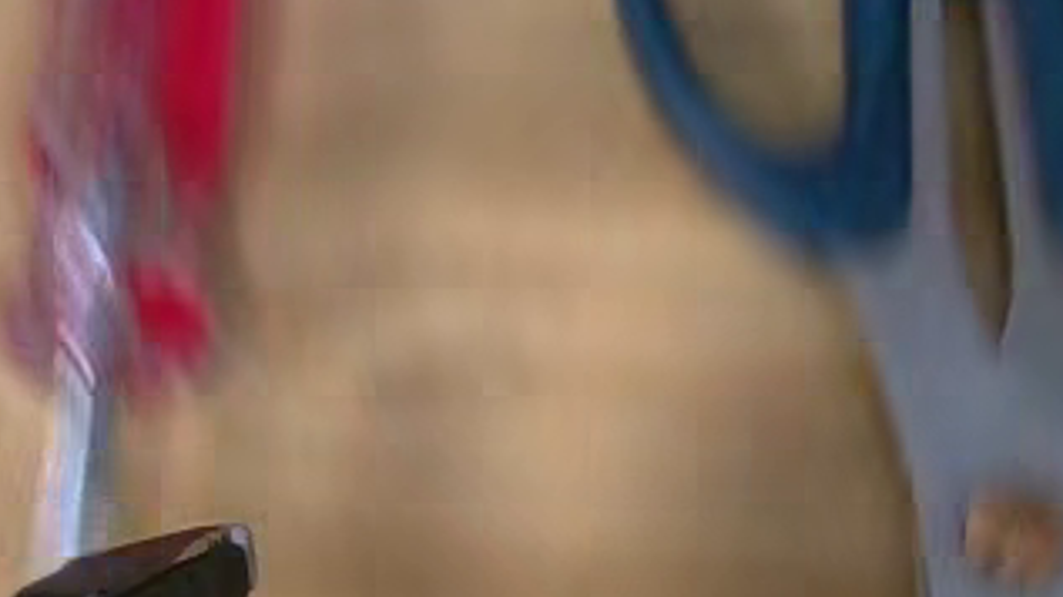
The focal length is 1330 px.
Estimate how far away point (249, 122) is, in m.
0.158
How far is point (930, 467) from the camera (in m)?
0.132
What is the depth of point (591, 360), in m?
0.146
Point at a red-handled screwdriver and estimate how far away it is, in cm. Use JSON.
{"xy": [139, 62], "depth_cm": 14.6}
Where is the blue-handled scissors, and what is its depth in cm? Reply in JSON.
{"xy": [997, 414], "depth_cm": 13.2}
